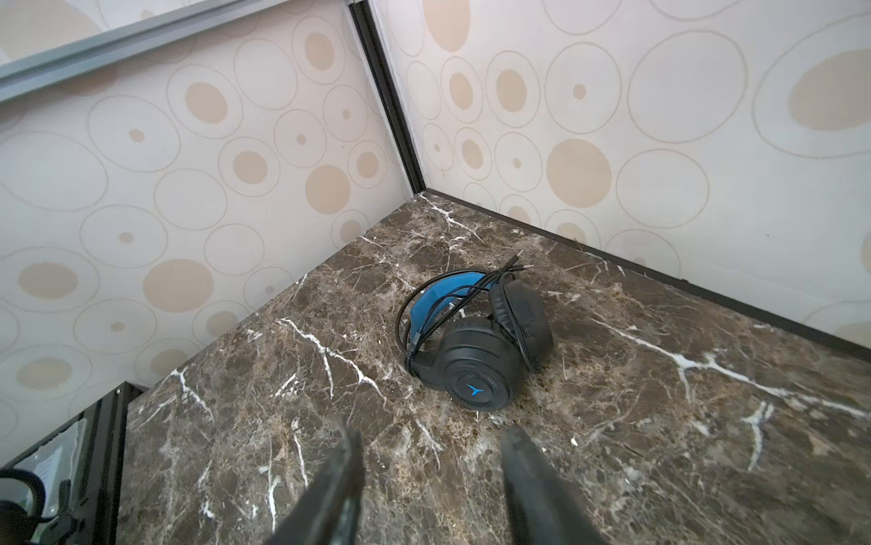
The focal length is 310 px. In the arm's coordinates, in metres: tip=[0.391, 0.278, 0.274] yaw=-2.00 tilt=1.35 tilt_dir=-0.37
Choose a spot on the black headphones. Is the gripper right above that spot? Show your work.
Black headphones: pixel (497, 347)
Where the gripper would land: below the picture
Offset right in the picture ≈ 0.023 m
Offset up in the picture ≈ 0.147 m
Picture right, in the arm's axes = (cos(yaw), sin(yaw)) = (cos(-2.00), sin(-2.00)) = (-0.416, -0.909)
Picture up, in the arm's axes = (-sin(yaw), cos(yaw)) = (0.909, -0.416)
Move = offset right · picture right + offset up · picture up = 0.023 · (-0.416, -0.909) + 0.147 · (0.909, -0.416) = (0.124, -0.082) m
Goal = tip + move = (0.391, 0.278) + (0.124, -0.082) = (0.515, 0.196) m
Distance to move = √(0.124² + (-0.082)²) = 0.149 m
Lined up (within 0.02 m)? 0.149 ≥ 0.02, so no
